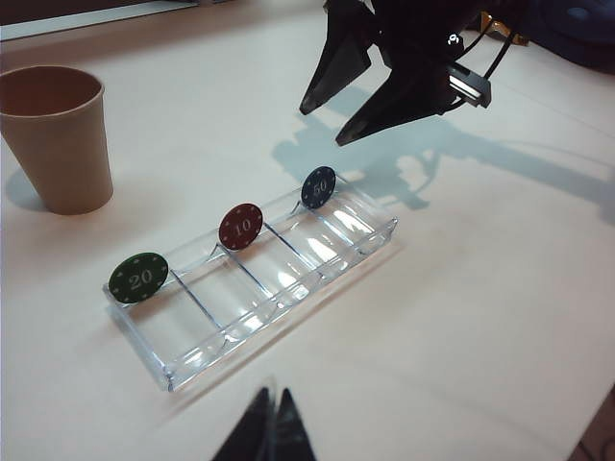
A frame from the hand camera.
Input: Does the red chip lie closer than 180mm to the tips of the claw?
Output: no
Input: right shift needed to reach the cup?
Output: no
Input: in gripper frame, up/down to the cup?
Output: up: 5mm
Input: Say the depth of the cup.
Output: 278mm
